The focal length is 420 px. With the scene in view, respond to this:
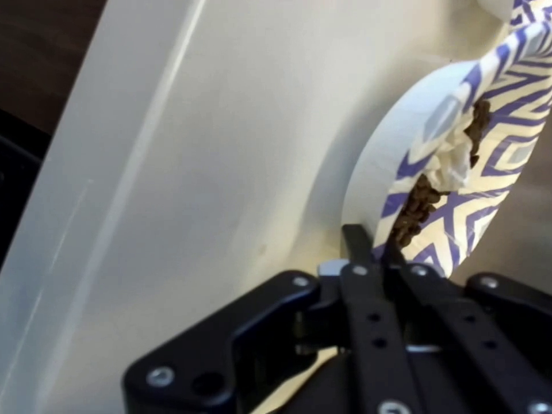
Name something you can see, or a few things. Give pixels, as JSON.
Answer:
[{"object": "crumpled white scrap", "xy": [448, 164]}]

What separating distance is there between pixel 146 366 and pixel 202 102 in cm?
7.2

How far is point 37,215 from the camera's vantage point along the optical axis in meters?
0.122

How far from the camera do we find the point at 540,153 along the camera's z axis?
33.0 centimetres

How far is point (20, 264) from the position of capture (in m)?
0.122

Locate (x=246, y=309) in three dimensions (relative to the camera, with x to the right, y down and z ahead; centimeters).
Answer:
(-0.7, 2.6, 10.6)

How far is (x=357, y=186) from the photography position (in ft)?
0.542

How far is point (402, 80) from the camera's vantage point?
19.6 centimetres

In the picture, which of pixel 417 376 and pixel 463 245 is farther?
pixel 463 245

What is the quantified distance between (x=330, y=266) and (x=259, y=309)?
42 millimetres

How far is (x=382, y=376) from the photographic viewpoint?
0.075m

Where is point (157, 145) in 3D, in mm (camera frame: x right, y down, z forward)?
(-33, -17, 118)

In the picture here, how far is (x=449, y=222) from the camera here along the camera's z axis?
221 millimetres

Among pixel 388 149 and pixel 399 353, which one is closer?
pixel 399 353

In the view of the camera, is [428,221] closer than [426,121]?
No

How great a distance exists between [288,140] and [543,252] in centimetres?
27.3

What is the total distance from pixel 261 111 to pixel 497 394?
0.102 m

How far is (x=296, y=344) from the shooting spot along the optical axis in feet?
0.403
